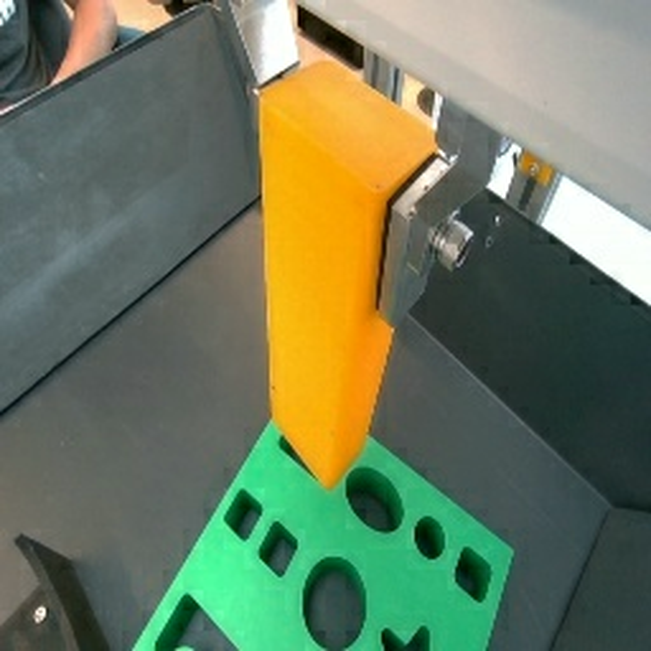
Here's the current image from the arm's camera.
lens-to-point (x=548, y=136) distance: 7 cm
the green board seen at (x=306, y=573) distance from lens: 33 cm
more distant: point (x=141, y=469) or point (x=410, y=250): Point (x=141, y=469)
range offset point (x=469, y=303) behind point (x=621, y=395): 8 cm
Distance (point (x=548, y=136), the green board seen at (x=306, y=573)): 32 cm
